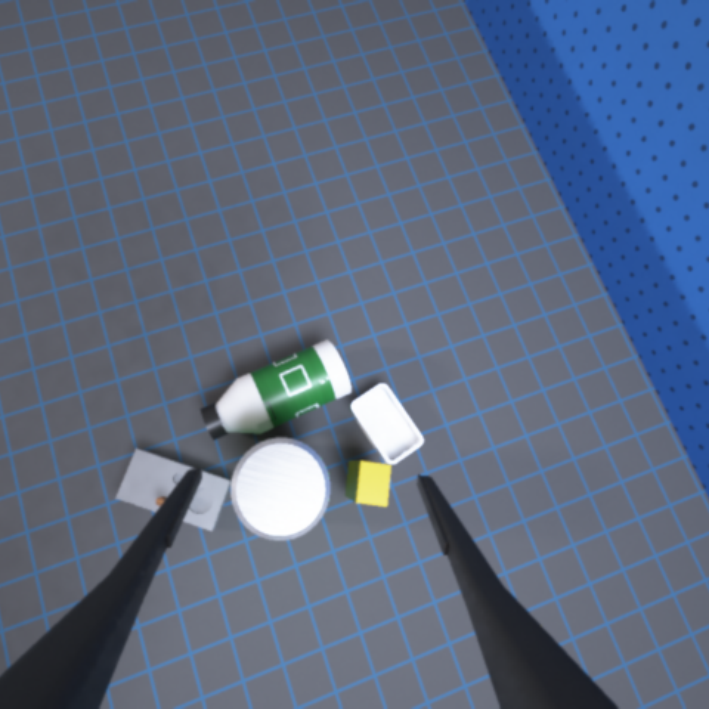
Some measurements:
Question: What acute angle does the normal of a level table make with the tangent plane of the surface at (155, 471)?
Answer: 90 deg

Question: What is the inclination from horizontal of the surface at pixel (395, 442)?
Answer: 0 deg

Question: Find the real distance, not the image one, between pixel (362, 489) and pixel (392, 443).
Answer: 90 mm

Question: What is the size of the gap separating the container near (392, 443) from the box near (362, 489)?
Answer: 8 mm

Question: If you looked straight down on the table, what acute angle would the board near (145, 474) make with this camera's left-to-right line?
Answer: 17 deg

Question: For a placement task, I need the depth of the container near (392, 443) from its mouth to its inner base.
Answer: 14 mm

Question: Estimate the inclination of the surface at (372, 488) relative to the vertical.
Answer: 90 deg

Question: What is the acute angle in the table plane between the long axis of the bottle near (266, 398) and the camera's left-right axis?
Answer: 26 deg

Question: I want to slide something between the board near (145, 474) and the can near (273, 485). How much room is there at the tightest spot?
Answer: 12 mm

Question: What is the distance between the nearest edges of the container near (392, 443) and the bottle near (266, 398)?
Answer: 9 mm

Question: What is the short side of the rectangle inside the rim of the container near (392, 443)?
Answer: 35 mm

